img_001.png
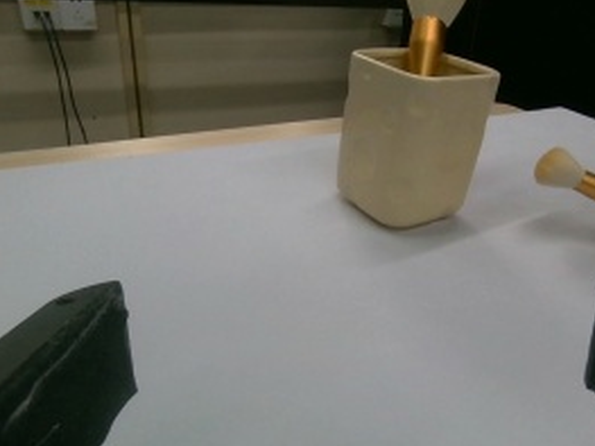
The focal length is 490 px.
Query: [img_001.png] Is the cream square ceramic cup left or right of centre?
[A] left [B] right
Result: B
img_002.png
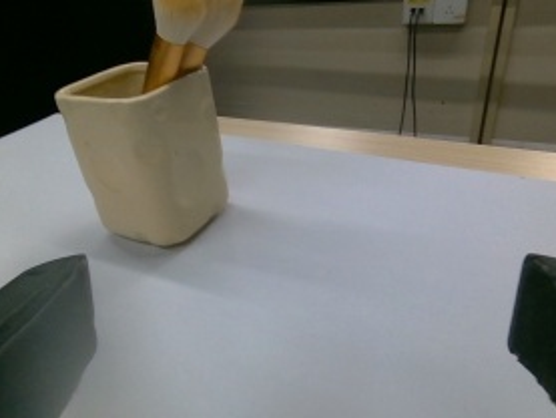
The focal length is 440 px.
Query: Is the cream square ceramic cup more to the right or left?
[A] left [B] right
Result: A
